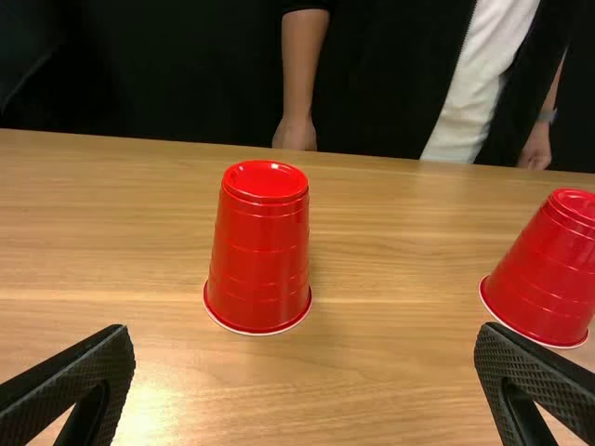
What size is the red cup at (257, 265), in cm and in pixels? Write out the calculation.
Real size ≈ 13.3 cm
Edges: (257, 161), (257, 334)
Apparent size = 334 - 161 = 173 px
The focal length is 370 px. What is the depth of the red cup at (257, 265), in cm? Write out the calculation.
Depth = focal length * real size / apparent size = 370 * 13.3 / 173 = 28.4 cm
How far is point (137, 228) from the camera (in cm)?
38.0
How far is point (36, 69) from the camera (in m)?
0.585
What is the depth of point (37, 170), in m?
0.456
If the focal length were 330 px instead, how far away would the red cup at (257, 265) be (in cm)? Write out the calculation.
Depth = focal length * real size / apparent size = 330 * 13.3 / 173 = 25.4 cm
